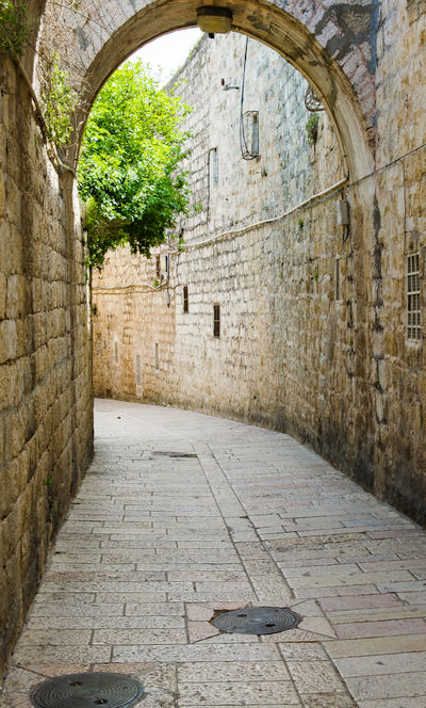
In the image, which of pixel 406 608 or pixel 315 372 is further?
pixel 315 372

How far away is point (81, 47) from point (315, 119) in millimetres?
3644

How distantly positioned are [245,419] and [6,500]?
10.8 m

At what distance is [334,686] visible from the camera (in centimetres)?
349

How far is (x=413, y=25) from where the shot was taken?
635cm

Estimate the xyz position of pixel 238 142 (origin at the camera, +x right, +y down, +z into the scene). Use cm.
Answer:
(43, -366, 1468)

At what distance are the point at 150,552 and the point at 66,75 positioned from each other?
336 centimetres

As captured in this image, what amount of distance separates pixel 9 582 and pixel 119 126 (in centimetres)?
974

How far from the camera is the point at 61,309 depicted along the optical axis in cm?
643

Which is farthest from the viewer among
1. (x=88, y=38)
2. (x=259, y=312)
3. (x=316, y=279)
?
(x=259, y=312)

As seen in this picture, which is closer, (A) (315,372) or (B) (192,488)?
(B) (192,488)

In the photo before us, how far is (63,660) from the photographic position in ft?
12.4

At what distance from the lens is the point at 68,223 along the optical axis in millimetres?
7242

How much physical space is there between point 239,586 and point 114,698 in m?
1.60

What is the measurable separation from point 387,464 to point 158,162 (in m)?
7.26

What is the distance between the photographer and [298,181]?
36.0ft

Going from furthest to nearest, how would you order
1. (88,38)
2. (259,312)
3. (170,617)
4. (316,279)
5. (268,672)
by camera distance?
(259,312)
(316,279)
(88,38)
(170,617)
(268,672)

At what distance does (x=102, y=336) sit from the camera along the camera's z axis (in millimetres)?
27312

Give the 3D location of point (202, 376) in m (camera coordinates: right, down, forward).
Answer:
(-0.21, 0.47, 17.25)

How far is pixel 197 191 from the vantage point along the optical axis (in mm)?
17781

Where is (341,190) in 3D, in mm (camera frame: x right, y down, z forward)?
(1311, -1670, 8664)

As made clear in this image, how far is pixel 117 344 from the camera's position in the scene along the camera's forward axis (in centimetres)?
2575

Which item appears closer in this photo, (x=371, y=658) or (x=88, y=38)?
(x=371, y=658)
